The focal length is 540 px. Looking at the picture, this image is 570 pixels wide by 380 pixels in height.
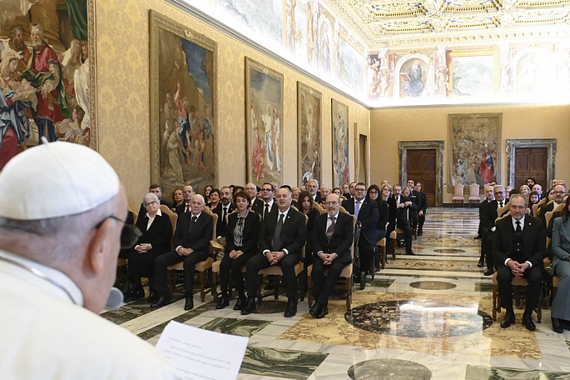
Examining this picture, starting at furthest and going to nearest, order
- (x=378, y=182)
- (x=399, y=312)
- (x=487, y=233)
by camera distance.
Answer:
(x=378, y=182) > (x=487, y=233) > (x=399, y=312)

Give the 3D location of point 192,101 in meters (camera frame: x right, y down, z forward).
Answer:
(-1.72, -1.67, 10.70)

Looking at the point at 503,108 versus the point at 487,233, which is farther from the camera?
the point at 503,108

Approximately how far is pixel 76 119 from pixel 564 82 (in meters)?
21.2

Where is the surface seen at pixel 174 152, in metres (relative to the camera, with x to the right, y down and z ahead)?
(-1.96, -0.65, 10.08)

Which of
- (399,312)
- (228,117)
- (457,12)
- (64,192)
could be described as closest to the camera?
(64,192)

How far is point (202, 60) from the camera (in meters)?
11.1

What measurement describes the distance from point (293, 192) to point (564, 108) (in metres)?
15.6

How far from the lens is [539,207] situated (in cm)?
829

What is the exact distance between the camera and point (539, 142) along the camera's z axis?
23.1 metres

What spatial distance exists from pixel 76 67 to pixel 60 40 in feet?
1.28

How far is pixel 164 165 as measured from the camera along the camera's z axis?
385 inches

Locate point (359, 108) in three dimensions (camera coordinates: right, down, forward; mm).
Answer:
(3259, -3510, 23508)

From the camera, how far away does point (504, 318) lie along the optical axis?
613 cm

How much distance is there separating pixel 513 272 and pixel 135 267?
5.11 metres

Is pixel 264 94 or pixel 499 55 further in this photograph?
pixel 499 55

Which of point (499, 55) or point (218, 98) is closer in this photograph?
point (218, 98)

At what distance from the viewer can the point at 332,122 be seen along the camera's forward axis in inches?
775

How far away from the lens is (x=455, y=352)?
16.9 feet

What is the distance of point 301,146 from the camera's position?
16.4 m

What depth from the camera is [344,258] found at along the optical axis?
708 centimetres

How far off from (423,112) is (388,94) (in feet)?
6.14

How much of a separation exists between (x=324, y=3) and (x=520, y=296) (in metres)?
14.0
